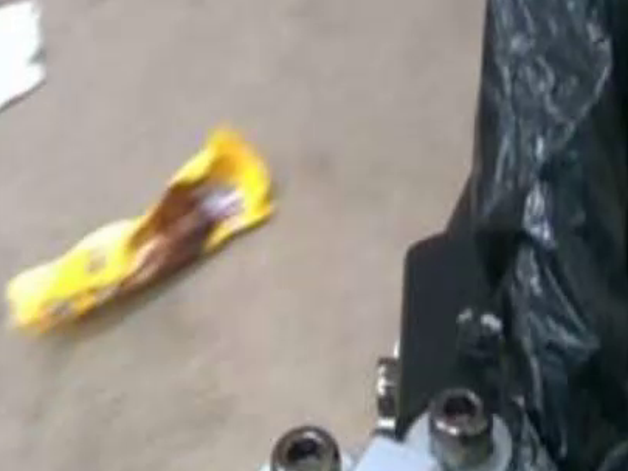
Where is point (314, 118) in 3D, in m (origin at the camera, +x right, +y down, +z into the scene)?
(0.002, -0.076, 0.666)

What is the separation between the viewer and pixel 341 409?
51.4cm

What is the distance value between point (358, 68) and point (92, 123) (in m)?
0.242

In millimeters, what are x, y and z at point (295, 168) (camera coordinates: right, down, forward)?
(-13, -42, 639)

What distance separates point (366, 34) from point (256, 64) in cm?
10.3

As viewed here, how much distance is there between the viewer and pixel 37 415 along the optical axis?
565 mm

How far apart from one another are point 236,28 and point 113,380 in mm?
296

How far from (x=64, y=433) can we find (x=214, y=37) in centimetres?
32.0

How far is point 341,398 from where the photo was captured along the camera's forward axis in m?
0.520

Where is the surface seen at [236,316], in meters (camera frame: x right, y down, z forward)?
(-0.055, 0.045, 0.576)

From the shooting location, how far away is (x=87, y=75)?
2.455 feet

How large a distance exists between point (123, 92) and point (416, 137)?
278mm

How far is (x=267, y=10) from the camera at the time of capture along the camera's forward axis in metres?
0.749

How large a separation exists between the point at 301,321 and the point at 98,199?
208mm

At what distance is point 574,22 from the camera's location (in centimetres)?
11.0

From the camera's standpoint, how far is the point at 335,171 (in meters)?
0.630

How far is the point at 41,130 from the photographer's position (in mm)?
717

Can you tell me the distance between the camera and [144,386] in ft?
1.838
